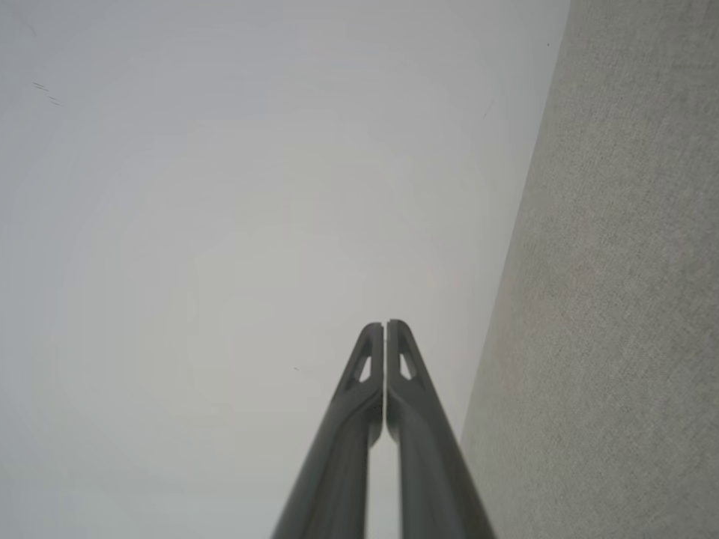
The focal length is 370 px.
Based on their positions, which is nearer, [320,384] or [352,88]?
[352,88]

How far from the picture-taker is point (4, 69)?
49.4 centimetres

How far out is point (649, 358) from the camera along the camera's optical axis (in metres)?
0.179

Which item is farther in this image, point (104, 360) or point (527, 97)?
point (104, 360)

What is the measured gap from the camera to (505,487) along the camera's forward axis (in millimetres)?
364

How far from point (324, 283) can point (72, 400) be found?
0.586 m

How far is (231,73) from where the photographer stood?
1.646 ft

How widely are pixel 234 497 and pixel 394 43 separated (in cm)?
102.1

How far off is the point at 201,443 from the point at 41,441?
1.077 feet

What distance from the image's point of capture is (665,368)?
0.169m

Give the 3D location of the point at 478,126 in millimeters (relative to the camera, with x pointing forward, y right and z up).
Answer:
(534, 173, 210)

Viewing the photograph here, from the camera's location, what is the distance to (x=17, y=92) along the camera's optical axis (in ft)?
1.662

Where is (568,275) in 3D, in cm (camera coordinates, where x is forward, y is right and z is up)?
(26.0, 15.0, -0.4)

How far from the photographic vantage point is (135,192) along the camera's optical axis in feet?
1.885

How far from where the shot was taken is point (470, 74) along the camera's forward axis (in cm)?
50.2

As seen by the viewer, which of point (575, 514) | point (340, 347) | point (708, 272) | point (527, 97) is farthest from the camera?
point (340, 347)

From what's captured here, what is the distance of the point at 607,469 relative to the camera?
0.209 meters

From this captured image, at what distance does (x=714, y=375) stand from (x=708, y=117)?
0.357 feet

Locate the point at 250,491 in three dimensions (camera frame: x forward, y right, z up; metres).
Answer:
(0.913, -0.264, -0.539)

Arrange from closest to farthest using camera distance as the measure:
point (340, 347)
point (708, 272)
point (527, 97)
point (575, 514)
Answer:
point (708, 272)
point (575, 514)
point (527, 97)
point (340, 347)

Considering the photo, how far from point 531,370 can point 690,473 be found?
159 millimetres

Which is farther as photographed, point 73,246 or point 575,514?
point 73,246

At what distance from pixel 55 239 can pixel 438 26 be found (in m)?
0.663
